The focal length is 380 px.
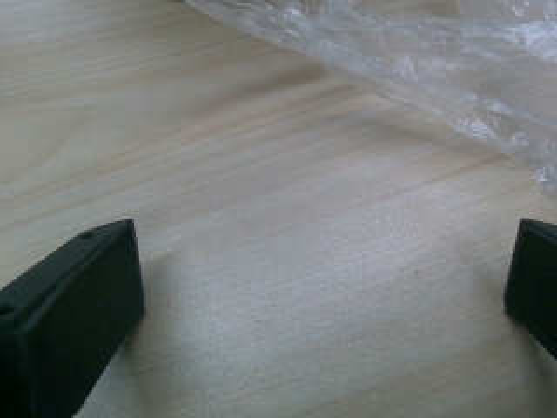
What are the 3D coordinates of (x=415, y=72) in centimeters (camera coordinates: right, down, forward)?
(4.0, -4.0, 10.9)

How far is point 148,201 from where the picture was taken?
115 mm

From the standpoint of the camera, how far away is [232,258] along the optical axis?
0.350ft

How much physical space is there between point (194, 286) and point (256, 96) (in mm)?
69

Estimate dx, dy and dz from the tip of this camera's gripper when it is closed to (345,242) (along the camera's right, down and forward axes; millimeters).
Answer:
(7, 2, -5)

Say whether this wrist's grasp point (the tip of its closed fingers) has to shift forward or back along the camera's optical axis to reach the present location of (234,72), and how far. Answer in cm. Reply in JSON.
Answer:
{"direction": "forward", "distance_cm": 2.5}

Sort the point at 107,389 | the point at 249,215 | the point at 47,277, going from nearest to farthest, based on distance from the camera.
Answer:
the point at 47,277, the point at 107,389, the point at 249,215

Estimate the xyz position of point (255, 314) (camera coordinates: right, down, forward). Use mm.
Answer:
(-6, 28, 100)

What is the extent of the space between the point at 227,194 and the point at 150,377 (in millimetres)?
54

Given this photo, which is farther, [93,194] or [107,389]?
[93,194]

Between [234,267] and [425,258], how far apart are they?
0.177 ft

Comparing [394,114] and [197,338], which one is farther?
[394,114]

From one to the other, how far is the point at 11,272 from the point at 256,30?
9.9cm

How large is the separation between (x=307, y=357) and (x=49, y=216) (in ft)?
0.279

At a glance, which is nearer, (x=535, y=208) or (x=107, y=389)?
(x=107, y=389)

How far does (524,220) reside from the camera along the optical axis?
0.082 metres

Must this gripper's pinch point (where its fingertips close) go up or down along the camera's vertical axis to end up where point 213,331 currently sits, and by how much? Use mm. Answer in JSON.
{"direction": "down", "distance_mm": 24}

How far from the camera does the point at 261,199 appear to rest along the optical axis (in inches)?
4.52

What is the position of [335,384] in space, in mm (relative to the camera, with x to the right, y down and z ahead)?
(14, 43, 92)

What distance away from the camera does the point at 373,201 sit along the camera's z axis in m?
0.114

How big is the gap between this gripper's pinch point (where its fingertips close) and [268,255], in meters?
0.017

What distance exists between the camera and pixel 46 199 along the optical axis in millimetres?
116

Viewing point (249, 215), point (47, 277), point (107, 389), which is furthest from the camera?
point (249, 215)

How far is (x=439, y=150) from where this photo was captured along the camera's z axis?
0.122 m

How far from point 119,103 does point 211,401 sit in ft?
0.331

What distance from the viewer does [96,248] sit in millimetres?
72

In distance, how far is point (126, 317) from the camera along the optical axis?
8.0 cm
